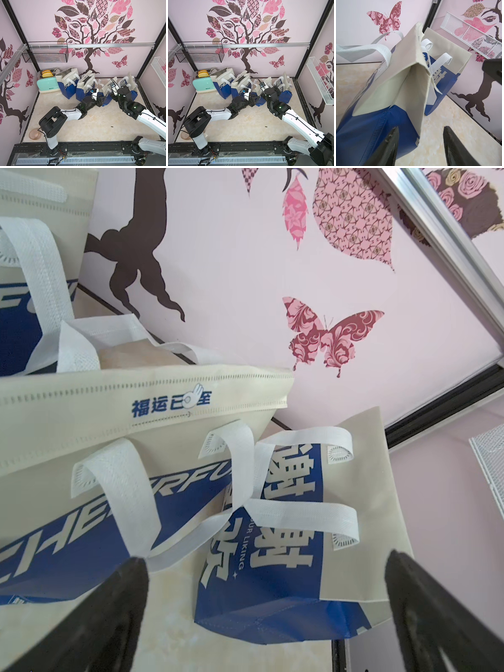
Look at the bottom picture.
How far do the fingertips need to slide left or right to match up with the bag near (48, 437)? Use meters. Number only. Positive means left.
0.099
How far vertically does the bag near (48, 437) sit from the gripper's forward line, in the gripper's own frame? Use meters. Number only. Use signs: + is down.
-0.020
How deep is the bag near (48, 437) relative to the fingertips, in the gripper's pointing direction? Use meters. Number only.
0.045
